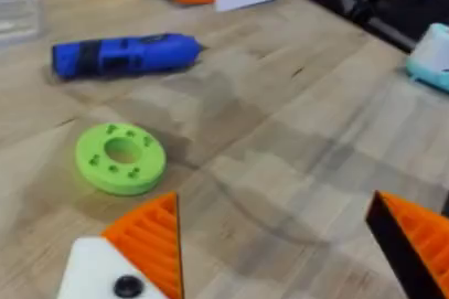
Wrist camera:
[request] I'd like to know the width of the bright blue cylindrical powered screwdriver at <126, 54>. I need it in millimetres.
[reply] approx. 45 mm
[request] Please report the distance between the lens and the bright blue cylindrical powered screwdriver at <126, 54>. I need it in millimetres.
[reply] approx. 493 mm
